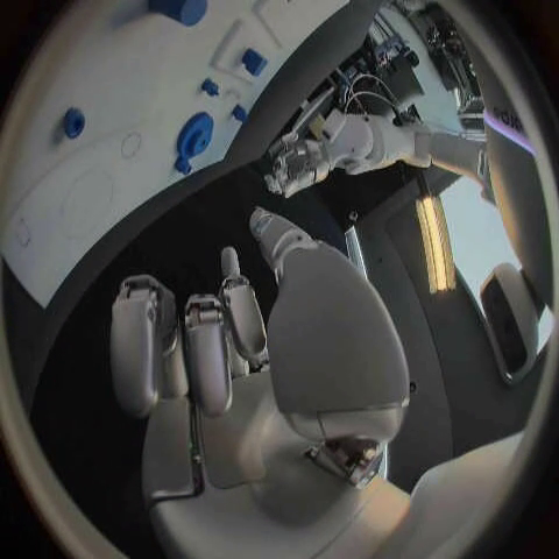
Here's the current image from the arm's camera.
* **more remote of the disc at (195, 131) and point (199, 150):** point (199, 150)
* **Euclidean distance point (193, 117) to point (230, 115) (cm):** 9.5
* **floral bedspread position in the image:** not visible
